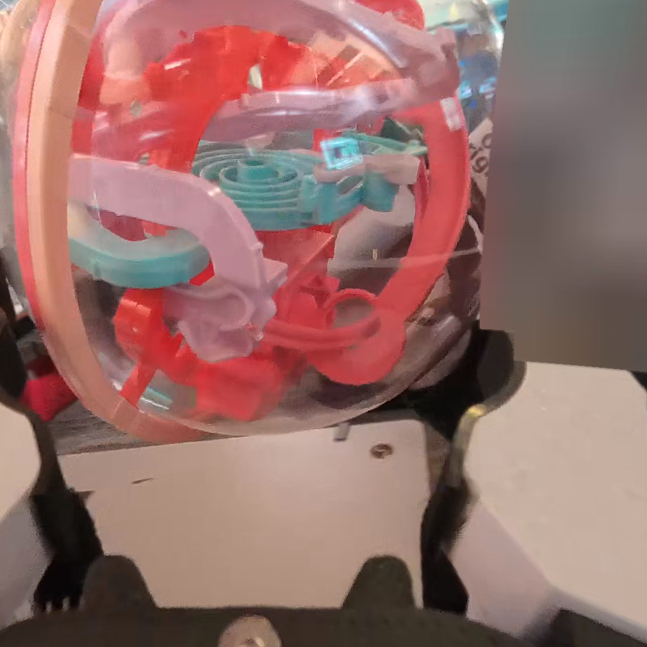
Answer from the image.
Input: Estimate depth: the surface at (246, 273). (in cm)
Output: 10.6
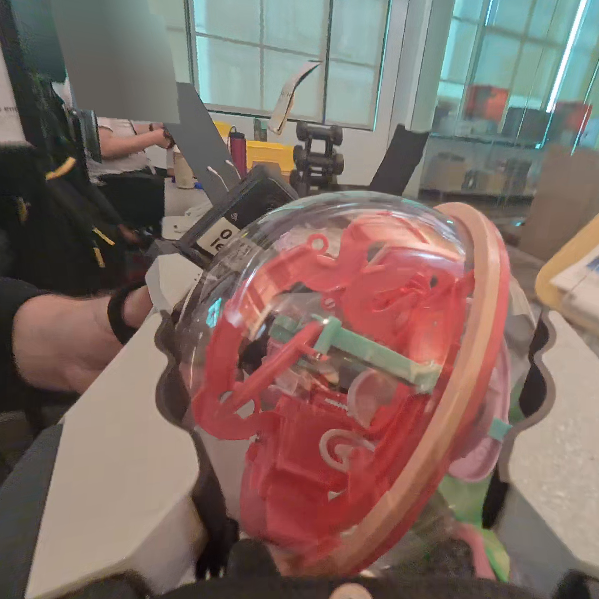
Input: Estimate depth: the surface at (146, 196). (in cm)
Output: 221.5
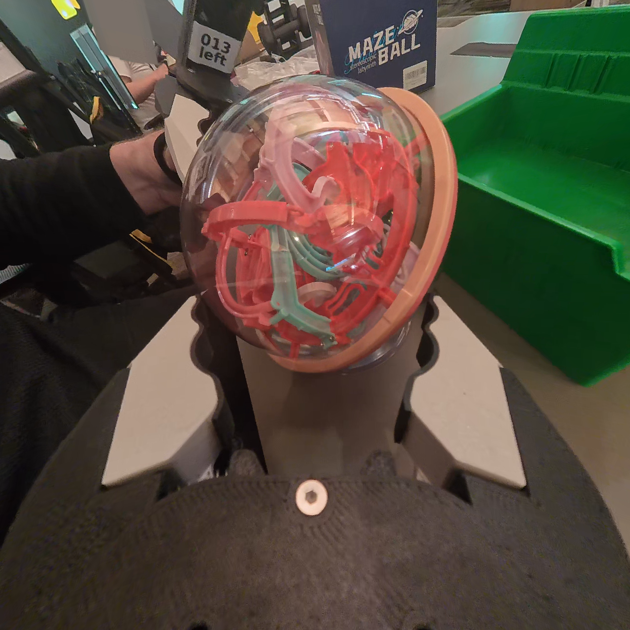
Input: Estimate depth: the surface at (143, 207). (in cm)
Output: 30.7
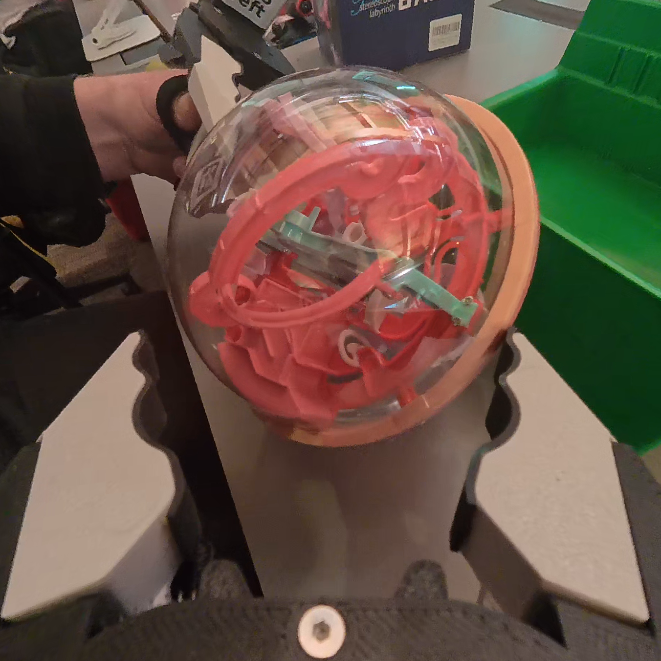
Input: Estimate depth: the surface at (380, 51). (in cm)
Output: 52.1
